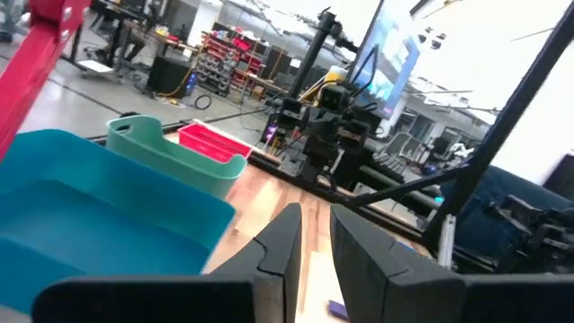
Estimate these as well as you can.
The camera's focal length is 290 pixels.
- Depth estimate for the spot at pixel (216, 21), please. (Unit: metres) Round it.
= 4.2
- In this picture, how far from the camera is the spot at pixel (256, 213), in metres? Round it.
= 0.5
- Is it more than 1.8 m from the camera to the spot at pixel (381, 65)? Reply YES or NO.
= NO.
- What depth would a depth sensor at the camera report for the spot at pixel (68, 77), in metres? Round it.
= 3.3
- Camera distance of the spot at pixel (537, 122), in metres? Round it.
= 3.7
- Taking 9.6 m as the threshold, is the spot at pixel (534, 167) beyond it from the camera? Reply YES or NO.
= NO.
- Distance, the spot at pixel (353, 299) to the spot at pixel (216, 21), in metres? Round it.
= 4.8
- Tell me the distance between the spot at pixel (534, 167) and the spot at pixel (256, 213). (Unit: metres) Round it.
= 4.7
